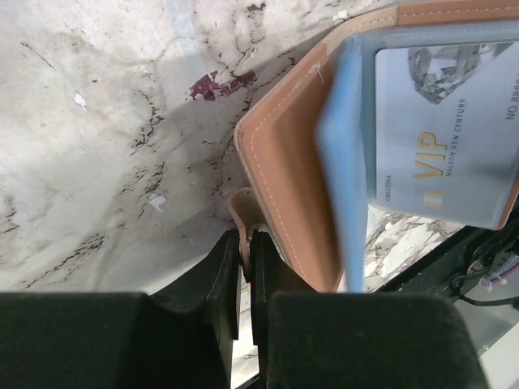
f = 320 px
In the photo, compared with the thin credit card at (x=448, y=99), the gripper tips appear lower.
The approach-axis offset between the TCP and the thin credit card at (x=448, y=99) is 2.4 centimetres.
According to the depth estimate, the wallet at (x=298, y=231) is 12.4 centimetres from the camera.
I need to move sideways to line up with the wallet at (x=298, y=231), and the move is 2.1 centimetres to the right.
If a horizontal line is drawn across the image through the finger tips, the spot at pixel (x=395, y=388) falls below it.
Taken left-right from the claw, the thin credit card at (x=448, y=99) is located 7.7 centimetres to the right.
